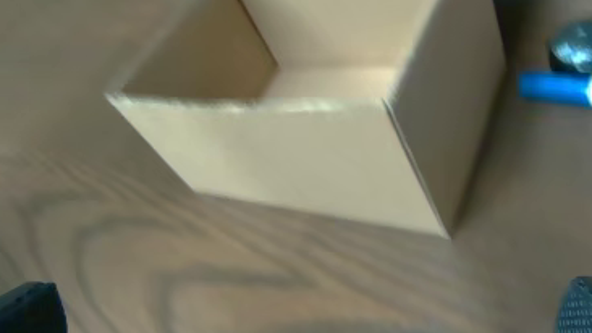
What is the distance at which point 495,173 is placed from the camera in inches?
11.15

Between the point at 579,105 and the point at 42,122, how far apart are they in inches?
20.82

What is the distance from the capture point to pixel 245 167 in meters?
0.311

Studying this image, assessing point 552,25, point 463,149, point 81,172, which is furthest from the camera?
point 81,172

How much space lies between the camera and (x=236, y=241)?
0.335 meters

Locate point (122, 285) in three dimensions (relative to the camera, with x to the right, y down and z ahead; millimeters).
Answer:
(-115, 78, 357)

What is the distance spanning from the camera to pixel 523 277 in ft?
0.794

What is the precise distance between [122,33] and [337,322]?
0.520m

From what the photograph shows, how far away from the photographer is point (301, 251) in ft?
1.011

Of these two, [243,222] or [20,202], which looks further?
[20,202]

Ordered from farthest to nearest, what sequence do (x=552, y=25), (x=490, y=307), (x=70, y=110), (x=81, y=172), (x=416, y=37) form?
(x=70, y=110), (x=81, y=172), (x=552, y=25), (x=490, y=307), (x=416, y=37)

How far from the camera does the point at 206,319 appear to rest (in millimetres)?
308

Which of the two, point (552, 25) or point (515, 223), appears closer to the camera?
point (515, 223)

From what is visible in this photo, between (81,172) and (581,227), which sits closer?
(581,227)

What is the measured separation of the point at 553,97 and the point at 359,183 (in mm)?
124

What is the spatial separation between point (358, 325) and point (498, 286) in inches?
2.74

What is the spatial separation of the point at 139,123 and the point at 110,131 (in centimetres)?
19.7

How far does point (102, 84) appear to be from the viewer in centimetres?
57.8

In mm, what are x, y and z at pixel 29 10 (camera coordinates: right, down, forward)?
(-470, -276, 912)

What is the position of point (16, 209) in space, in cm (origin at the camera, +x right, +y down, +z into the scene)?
(-25.3, 3.8, 48.2)

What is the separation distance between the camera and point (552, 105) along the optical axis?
294mm

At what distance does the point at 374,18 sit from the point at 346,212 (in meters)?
0.142

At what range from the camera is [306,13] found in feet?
1.247
